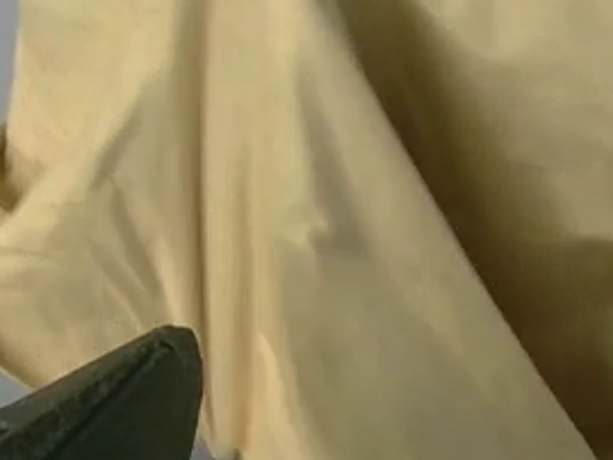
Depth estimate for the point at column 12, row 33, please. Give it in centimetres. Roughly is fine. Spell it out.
Sixty-eight centimetres.
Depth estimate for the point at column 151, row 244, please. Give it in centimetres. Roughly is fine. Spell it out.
Eighteen centimetres.
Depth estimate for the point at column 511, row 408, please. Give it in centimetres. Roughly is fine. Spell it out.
Fifteen centimetres.
